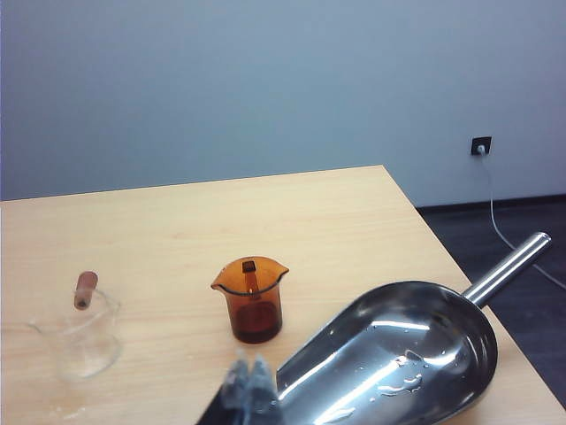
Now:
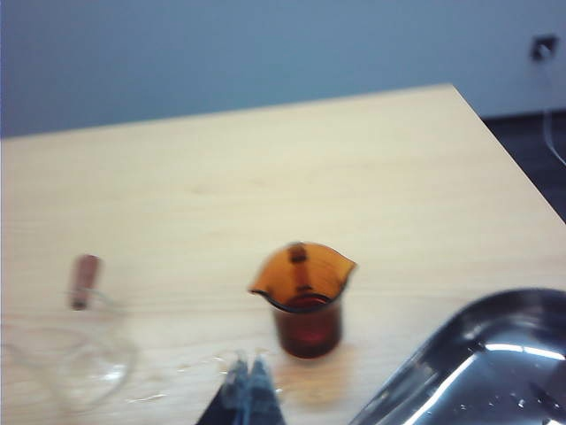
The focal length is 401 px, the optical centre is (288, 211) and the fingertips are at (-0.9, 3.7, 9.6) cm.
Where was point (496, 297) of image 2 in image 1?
[382, 288]
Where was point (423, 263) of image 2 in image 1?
[346, 283]
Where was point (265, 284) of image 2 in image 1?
[224, 282]
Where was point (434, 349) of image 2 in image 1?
[340, 324]
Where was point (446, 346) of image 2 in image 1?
[347, 323]
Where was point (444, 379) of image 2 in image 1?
[345, 344]
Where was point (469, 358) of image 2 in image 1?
[362, 331]
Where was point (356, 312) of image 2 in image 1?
[294, 314]
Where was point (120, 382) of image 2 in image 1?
[110, 363]
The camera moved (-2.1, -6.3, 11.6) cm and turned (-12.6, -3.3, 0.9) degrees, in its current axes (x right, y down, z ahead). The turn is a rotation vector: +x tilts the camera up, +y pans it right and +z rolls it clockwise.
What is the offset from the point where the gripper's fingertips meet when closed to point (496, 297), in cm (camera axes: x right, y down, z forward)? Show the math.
Match in image 1: (382, 288)
Lens distortion: small
Without the rotation = (382, 288) rotated by (12.6, 3.3, -0.9) degrees = (405, 198)
Disparity in y = 198 − 297 = -99 px
Pixels from centre = 198 − 211 = -13 px
Depth = (focal length × move down − pixels from centre × move ahead) / disparity = (401 × (-6.3) − (-13) × 11.6) / (-99) = (-2526.3 − (-150.8)) / (-99) = -2375.5 / (-99) = 24.0 cm
Right of the camera = (x − centre x) × depth / focal length = (496 − 288) × 24.0 / 401 = 12.4 cm
Down from the camera = (y − centre y) × depth / focal length = (297 − 211) × 24.0 / 401 = 5.1 cm
Offset = (right, down, depth) − fingertips = (12.4, 5.1, 24.0) − (-0.9, 3.7, 9.6) = (13.3, 1.4, 14.4) cm
Between the fingers? no
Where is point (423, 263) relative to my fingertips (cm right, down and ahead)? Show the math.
Match in image 1: (346, 283)
Lens distortion: small
Without the rotation = (346, 283) rotated by (12.6, 3.3, -0.9) degrees = (369, 193)
Disparity in y = 193 − 263 = -70 px
Pixels from centre = 193 − 211 = -18 px
Depth = (focal length × move down − pixels from centre × move ahead) / disparity = (401 × (-6.3) − (-18) × 11.6) / (-70) = (-2526.3 − (-208.8)) / (-70) = -2317.5 / (-70) = 33.1 cm
Right of the camera = (x − centre x) × depth / focal length = (423 − 288) × 33.1 / 401 = 11.1 cm
Down from the camera = (y − centre y) × depth / focal length = (263 − 211) × 33.1 / 401 = 4.3 cm
Offset = (right, down, depth) − fingertips = (11.1, 4.3, 33.1) − (-0.9, 3.7, 9.6) = (12.0, 0.6, 23.5) cm
Between the fingers? no
